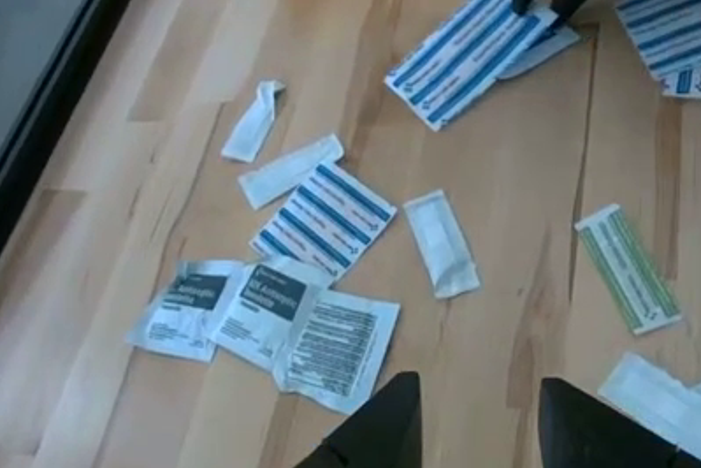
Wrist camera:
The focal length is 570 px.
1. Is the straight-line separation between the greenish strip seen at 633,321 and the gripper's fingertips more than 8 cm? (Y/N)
Y
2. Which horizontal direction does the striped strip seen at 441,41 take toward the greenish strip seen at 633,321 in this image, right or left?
Right
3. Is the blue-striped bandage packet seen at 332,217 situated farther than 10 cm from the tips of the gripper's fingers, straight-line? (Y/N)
Y
